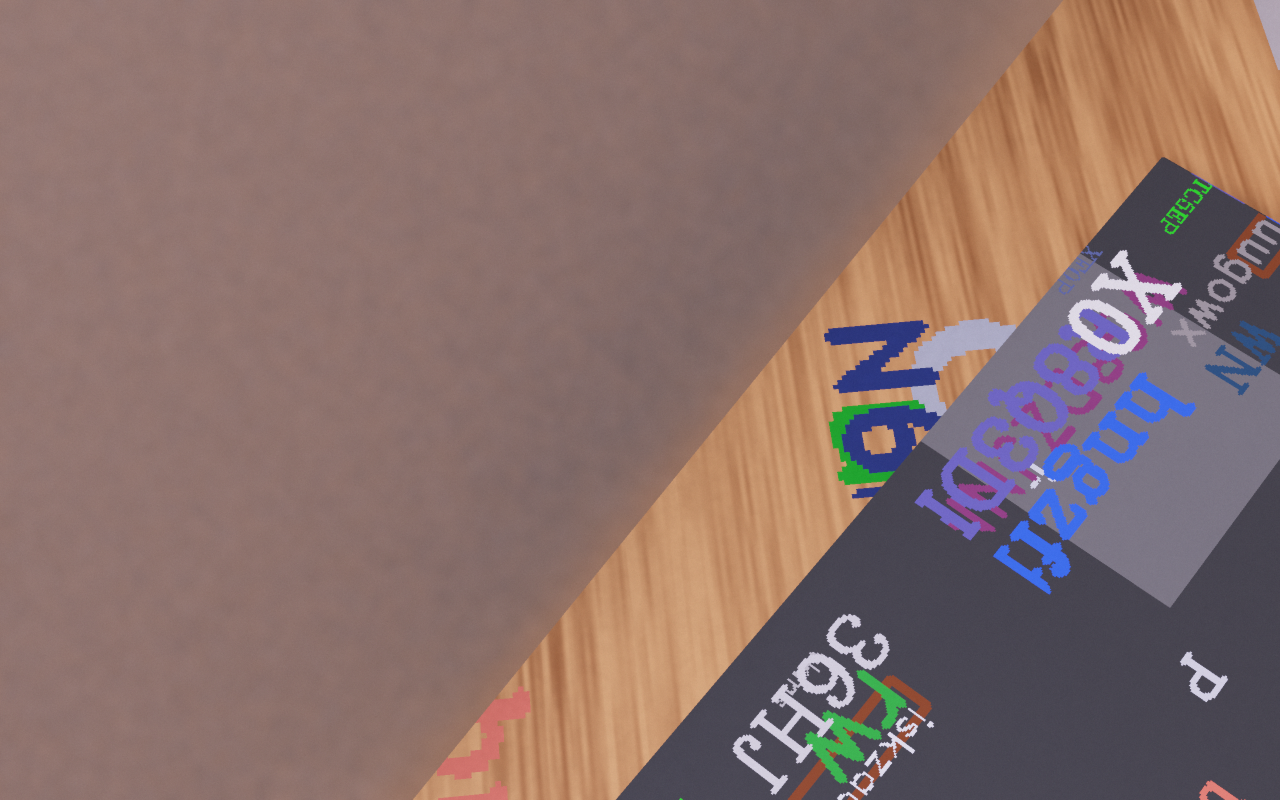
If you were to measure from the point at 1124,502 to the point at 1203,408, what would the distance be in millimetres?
19

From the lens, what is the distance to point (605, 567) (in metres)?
0.264

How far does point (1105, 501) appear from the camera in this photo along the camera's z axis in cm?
24.9

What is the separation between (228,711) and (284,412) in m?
0.039

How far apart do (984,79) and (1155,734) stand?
117mm

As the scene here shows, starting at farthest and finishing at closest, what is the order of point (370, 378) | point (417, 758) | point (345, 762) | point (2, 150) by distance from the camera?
point (417, 758), point (345, 762), point (370, 378), point (2, 150)

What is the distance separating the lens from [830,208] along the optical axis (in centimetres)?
26.5

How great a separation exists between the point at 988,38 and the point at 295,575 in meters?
0.159

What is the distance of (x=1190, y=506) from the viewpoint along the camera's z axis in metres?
0.248

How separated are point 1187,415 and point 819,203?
0.059 metres

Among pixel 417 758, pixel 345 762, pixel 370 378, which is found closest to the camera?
pixel 370 378

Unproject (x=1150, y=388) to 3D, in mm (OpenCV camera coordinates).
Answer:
(72, -2, 257)

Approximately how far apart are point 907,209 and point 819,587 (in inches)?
3.07

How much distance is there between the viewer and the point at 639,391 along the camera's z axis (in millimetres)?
237

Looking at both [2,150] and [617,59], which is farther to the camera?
[617,59]

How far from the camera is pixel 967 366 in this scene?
0.280 metres

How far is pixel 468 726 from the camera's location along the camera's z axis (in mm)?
250

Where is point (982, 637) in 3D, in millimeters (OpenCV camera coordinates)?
(45, 31, 239)

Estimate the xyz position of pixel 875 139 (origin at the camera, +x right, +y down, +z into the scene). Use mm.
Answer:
(34, -38, 266)

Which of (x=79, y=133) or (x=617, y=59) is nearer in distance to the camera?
(x=79, y=133)

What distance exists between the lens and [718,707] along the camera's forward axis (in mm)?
235

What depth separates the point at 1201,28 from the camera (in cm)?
31.3

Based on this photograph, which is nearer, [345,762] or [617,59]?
[617,59]
